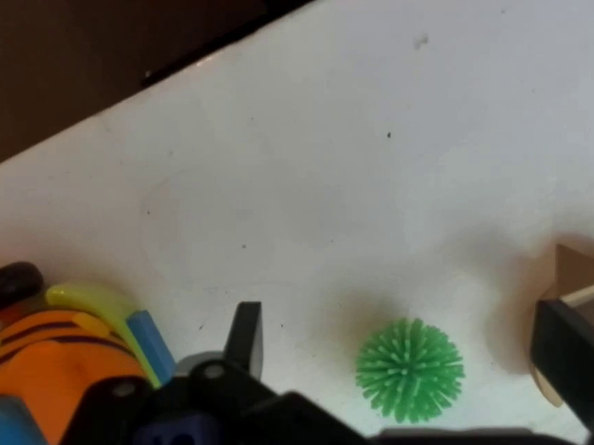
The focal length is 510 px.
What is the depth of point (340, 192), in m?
0.199
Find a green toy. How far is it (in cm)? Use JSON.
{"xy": [410, 370], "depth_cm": 18.1}
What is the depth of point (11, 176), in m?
0.189
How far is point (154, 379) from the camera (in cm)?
17.0
